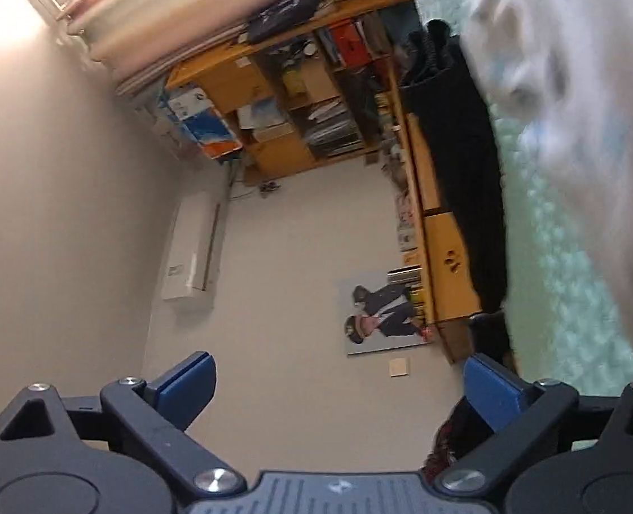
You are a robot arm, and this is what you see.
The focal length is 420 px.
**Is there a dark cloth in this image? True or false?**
true

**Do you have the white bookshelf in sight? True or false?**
false

